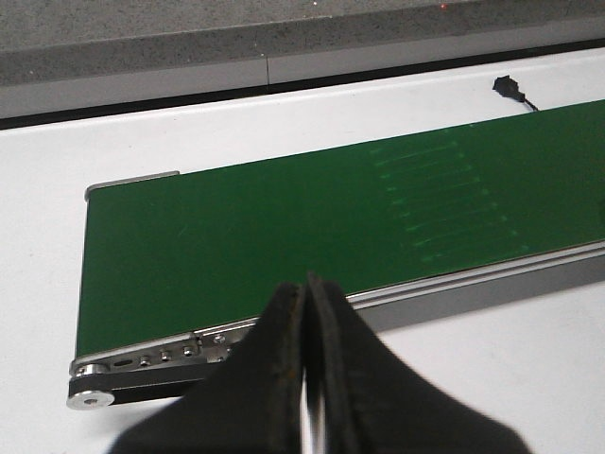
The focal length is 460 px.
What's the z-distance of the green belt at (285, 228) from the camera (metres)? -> 0.369
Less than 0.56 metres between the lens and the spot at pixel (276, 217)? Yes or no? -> yes
